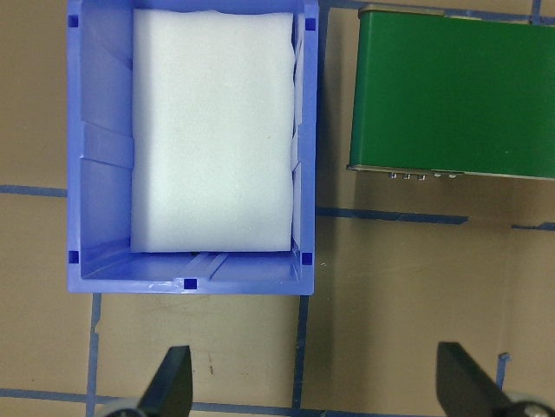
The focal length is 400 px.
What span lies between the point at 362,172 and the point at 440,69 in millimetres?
134

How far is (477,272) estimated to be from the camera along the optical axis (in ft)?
1.54

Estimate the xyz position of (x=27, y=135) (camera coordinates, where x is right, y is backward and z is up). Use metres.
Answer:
(-0.294, -0.464, 0.085)

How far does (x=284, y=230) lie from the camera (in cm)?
42.7

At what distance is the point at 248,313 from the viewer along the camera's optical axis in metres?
0.47

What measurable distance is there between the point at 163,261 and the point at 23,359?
235 mm

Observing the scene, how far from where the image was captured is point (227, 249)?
1.396ft

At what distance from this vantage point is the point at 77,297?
470 mm

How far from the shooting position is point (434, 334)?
0.47 metres

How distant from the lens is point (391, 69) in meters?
0.39

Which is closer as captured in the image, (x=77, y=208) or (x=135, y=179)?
(x=77, y=208)

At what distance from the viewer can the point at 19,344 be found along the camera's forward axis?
47.2 cm

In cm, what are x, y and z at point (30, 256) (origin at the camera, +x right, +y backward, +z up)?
(-29.3, -46.8, -5.6)

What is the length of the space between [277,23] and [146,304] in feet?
1.14

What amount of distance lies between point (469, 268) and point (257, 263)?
254 millimetres

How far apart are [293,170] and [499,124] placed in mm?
207

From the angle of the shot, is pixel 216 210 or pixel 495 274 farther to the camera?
pixel 495 274

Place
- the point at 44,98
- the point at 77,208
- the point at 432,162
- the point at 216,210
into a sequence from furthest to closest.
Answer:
the point at 44,98, the point at 216,210, the point at 432,162, the point at 77,208

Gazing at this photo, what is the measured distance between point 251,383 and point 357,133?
310mm

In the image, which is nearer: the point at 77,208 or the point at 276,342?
the point at 77,208

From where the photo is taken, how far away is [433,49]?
0.39 m

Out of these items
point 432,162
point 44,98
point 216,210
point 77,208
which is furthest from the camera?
point 44,98

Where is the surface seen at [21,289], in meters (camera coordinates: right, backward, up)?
(-0.305, -0.469, -0.095)
